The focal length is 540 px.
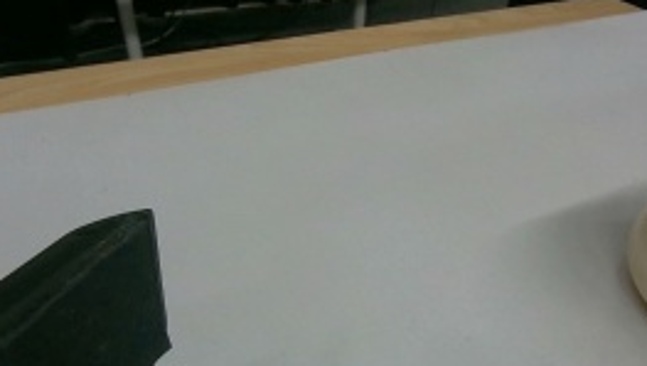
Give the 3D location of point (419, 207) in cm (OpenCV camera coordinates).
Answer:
(5.1, 1.3, 27.9)

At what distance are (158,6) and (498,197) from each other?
198.4 cm

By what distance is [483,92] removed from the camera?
0.39 metres

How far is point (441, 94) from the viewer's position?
1.257 feet

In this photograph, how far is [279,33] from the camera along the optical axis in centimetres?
203.5

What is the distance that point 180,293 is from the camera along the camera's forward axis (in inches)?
9.05

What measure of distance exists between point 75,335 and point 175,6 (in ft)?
7.02

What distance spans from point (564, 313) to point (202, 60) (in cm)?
35.2

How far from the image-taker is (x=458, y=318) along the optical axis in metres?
0.22

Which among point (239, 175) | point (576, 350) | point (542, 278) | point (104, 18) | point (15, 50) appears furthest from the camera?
point (104, 18)

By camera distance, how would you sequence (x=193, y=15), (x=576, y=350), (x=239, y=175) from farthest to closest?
(x=193, y=15) → (x=239, y=175) → (x=576, y=350)

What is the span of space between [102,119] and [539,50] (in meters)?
0.35

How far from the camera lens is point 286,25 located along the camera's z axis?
209.1 centimetres

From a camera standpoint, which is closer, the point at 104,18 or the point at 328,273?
the point at 328,273

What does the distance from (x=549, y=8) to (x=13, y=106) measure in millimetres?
548

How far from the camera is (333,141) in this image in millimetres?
328

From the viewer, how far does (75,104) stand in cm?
35.7

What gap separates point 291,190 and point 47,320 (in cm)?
22.7

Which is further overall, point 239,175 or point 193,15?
point 193,15

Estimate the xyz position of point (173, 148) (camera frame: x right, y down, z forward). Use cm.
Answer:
(-8.5, -1.9, 31.9)

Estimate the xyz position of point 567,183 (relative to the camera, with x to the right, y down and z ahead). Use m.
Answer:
(0.142, 0.000, 0.300)

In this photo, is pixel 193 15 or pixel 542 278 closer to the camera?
pixel 542 278

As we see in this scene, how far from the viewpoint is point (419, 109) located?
1.201 ft
